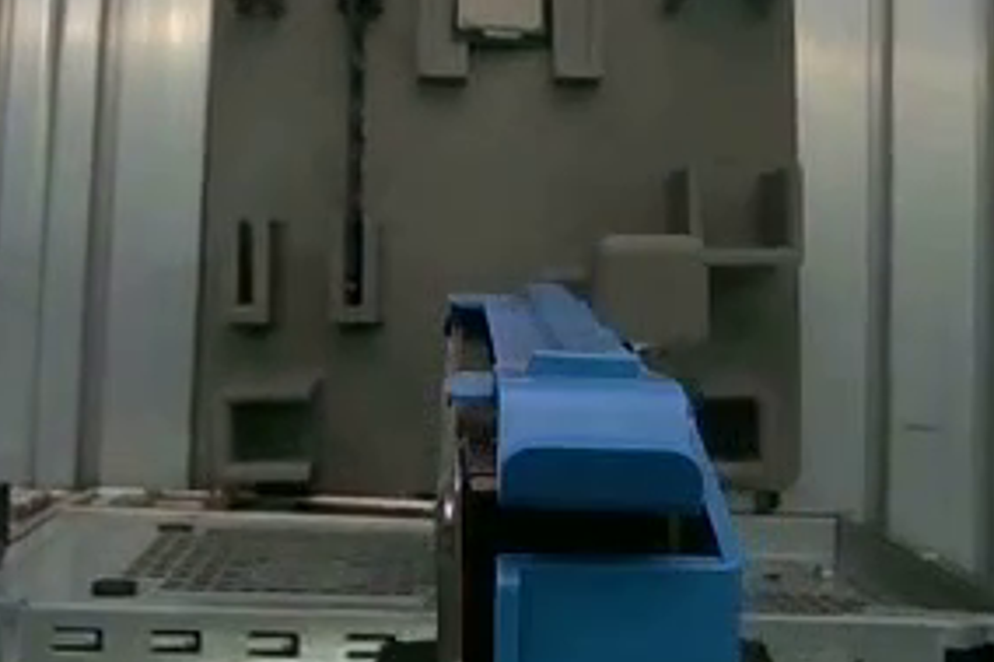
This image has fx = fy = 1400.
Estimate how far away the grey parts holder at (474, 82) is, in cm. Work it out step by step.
Real span ≈ 20.3 cm
Edge pixels: (208, 185), (799, 185)
Span in pixels = 799 − 208 = 591 px
Depth = focal length × real span / span in pixels = 1400 × 20.3 / 591 = 48.1 cm
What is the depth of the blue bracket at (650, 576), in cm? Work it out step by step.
Real span ≈ 2.0 cm
Edge pixels: (495, 591), (739, 569)
Span in pixels = √((739 − 495)² + (591 − 569)²) = 245 px
Depth = focal length × real span / span in pixels = 1400 × 2.0 / 245 = 11.4 cm
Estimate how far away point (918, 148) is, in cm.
50.5
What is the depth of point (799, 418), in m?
0.489
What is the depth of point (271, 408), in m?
0.457
